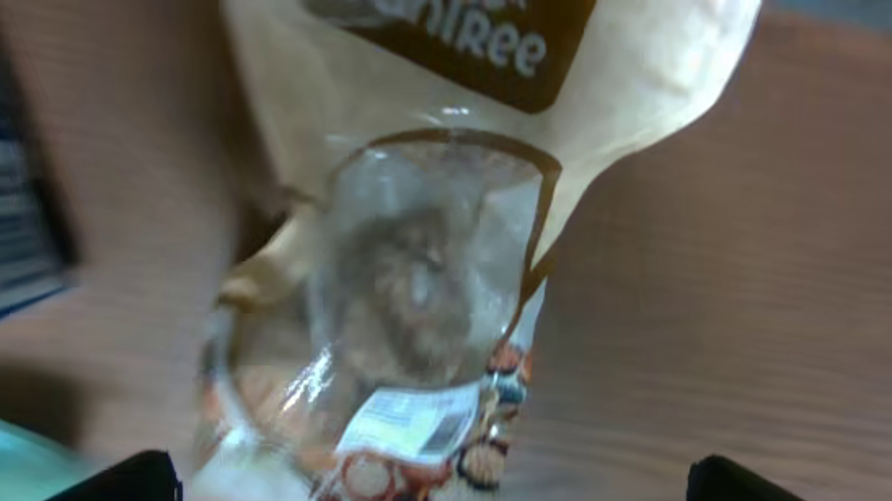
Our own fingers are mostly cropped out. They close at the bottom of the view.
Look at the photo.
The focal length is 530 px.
**Please report the distance between the lens and the snack pouch near x=424, y=294. [cm]**
17.2 centimeters

